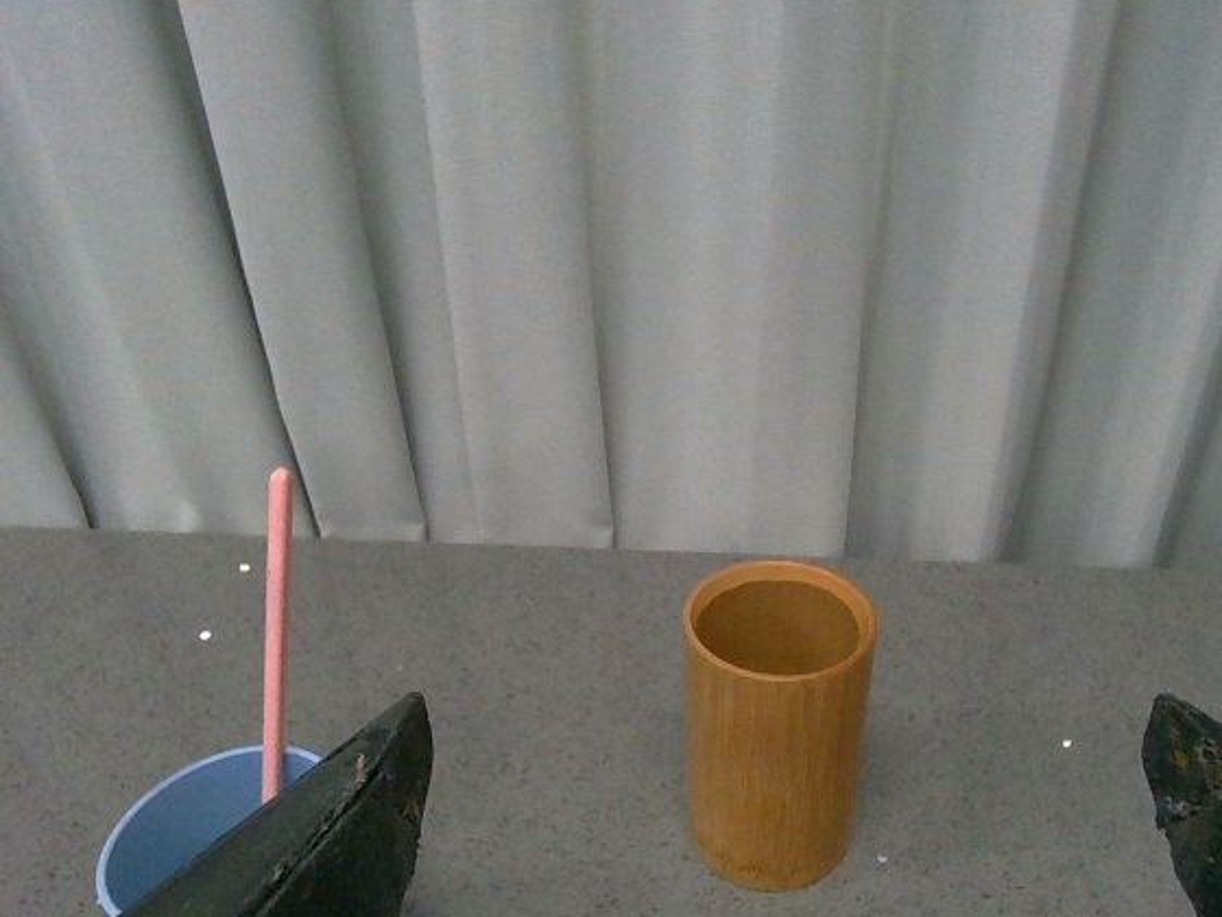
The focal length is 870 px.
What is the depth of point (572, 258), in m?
0.532
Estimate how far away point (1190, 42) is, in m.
0.485
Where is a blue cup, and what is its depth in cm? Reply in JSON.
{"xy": [186, 826], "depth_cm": 32.2}
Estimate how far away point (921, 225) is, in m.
0.545
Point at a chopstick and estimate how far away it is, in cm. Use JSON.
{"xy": [276, 629], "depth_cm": 27.7}
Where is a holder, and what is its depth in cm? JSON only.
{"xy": [780, 723], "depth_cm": 34.1}
